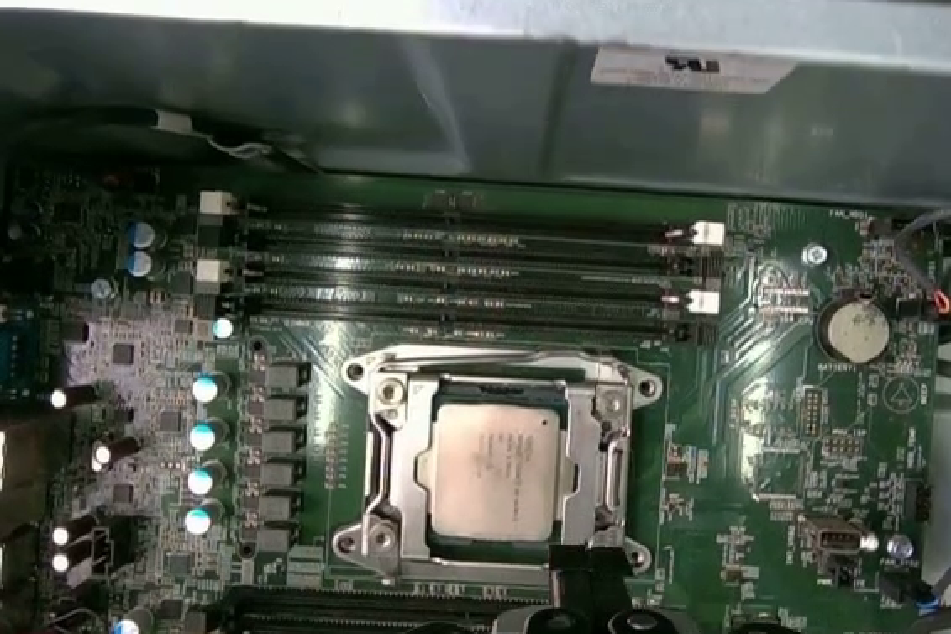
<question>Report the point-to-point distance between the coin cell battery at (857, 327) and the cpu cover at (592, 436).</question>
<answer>9.2cm</answer>
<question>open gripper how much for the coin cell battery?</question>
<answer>2.3cm</answer>
